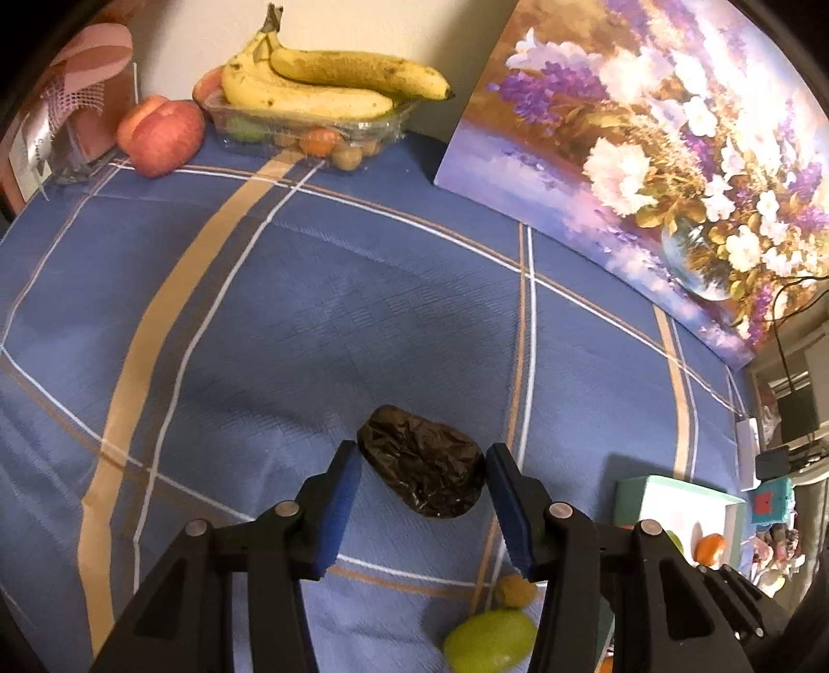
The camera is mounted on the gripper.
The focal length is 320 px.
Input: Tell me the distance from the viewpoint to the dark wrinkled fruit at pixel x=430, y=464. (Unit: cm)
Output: 11.1 cm.
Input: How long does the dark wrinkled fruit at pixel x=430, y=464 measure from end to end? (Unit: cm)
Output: 5.2 cm.
